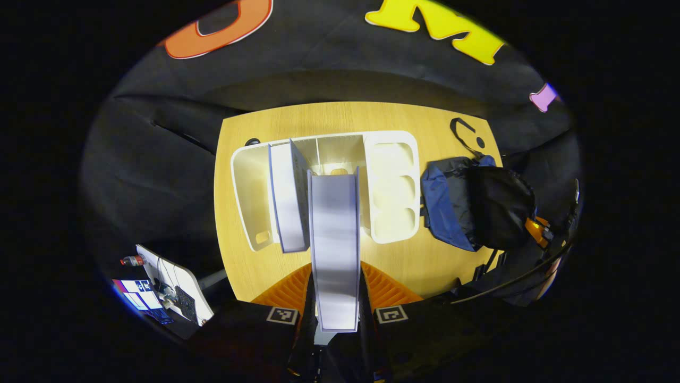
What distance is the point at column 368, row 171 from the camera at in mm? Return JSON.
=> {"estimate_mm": 284}
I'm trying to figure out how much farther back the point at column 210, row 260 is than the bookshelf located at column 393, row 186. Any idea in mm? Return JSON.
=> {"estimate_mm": 559}
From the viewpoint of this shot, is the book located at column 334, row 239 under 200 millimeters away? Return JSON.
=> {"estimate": true}
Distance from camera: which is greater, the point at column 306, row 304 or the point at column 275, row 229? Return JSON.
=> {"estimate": "point at column 275, row 229"}
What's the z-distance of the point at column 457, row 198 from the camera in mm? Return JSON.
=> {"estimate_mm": 443}
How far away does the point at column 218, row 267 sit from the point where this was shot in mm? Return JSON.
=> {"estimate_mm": 877}
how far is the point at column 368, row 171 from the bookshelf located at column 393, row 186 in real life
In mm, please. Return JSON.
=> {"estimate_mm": 57}
